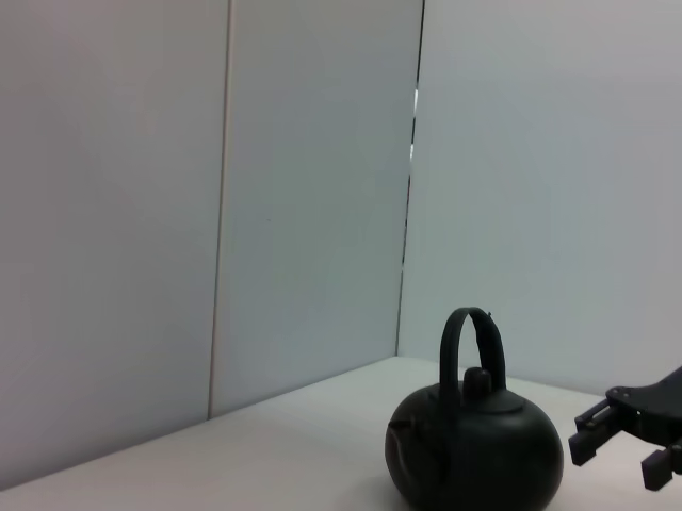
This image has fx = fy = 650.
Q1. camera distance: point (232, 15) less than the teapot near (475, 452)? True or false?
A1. false

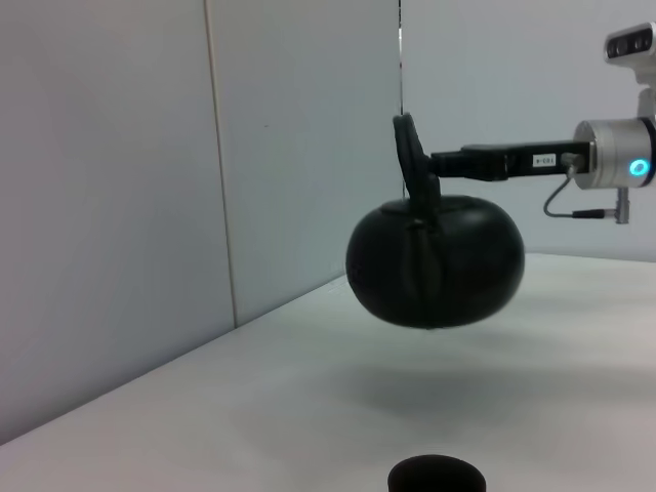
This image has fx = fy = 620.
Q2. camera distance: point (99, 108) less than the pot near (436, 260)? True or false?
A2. false

